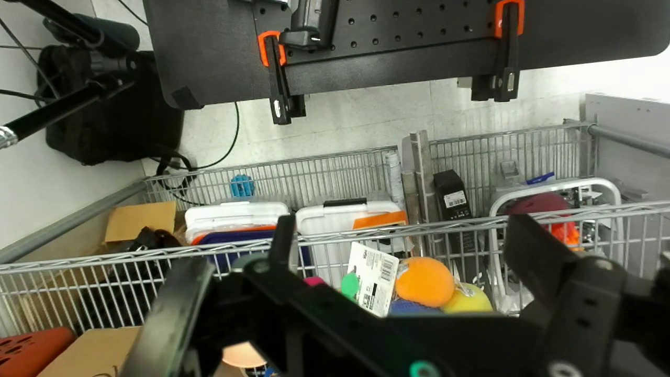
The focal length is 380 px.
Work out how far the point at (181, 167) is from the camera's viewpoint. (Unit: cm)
131.9 cm
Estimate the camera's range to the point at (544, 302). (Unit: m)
0.134 m
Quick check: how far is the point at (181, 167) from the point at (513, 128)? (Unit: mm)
1105 mm
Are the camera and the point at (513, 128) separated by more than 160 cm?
no
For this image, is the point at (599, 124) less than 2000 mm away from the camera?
yes
